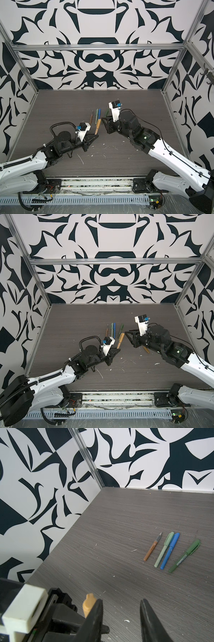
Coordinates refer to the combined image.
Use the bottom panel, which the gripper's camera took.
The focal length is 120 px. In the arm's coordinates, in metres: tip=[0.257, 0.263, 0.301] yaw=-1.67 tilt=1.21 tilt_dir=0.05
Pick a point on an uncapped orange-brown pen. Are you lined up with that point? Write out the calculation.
Uncapped orange-brown pen: pixel (152, 548)
Spot straight below the gripper: (163, 632)
Gap right in the image ≈ 0.014 m (measured in the arm's xy plane; from this camera angle, the point appears left of the landing spot)
Gap up in the image ≈ 0.224 m
Image right, in the arm's axes = (cos(yaw), sin(yaw)) = (cos(-1.67), sin(-1.67)) = (-0.099, -0.995)
Image up, in the arm's axes = (-sin(yaw), cos(yaw)) = (0.995, -0.099)
Move = gap right × image right + gap up × image up = 0.014 × (-0.099, -0.995) + 0.224 × (0.995, -0.099) = (0.221, -0.036) m
Goal = tip + move = (0.257, 0.263) + (0.221, -0.036) = (0.478, 0.227) m
Distance to move = √(0.221² + (-0.036)²) = 0.224 m
Lined up (within 0.02 m)? 0.224 ≥ 0.02, so no
